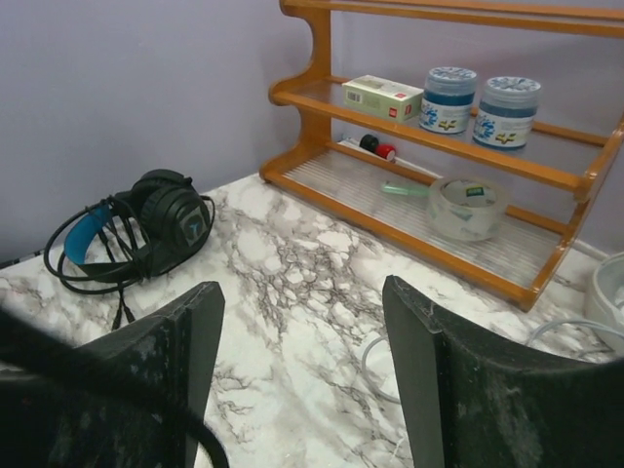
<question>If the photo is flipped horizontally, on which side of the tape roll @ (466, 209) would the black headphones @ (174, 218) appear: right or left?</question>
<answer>right</answer>
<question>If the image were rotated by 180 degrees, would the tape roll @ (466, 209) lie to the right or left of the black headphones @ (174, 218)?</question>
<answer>left</answer>
